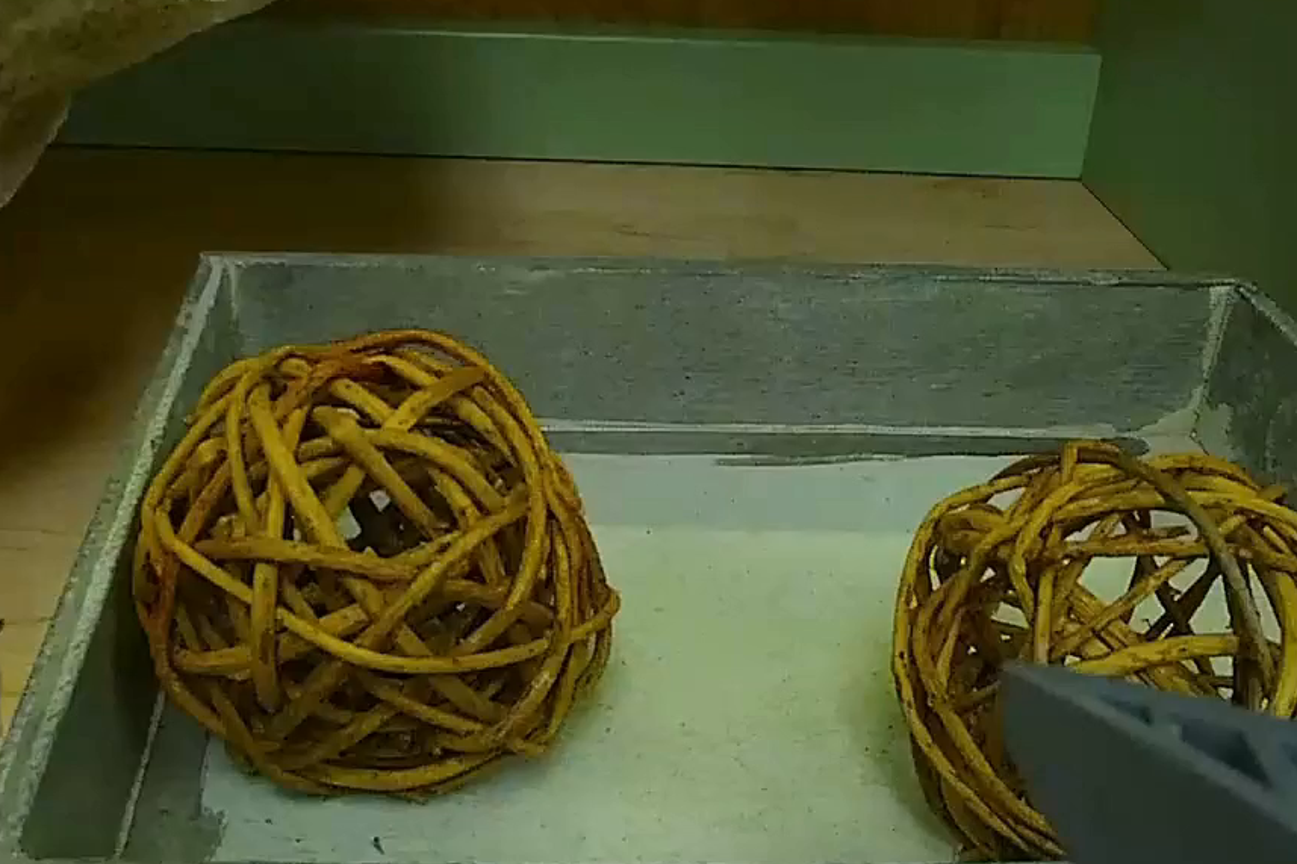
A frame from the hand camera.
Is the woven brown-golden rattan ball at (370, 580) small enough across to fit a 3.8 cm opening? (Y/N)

N.

